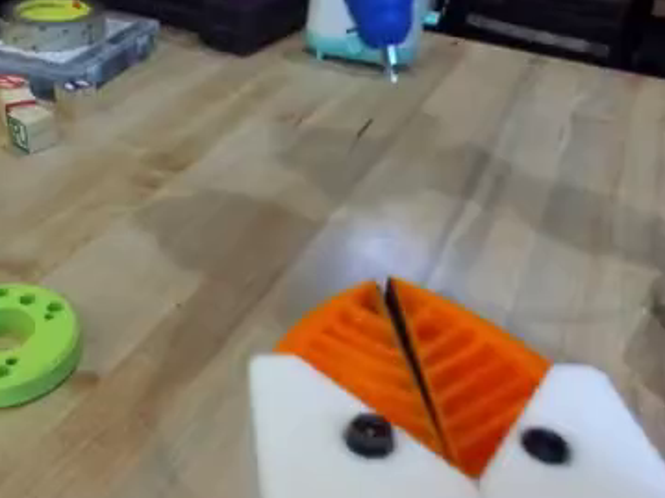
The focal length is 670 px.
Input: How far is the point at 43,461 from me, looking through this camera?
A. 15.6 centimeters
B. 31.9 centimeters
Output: B. 31.9 centimeters
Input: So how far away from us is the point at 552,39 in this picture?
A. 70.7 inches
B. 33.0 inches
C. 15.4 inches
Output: A. 70.7 inches
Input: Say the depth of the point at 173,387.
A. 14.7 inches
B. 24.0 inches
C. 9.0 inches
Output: A. 14.7 inches
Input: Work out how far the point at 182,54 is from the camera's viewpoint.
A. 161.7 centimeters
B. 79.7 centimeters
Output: B. 79.7 centimeters
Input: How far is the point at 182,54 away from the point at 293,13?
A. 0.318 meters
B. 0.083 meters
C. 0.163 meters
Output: C. 0.163 meters
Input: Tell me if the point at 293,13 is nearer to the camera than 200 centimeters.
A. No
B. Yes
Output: B. Yes
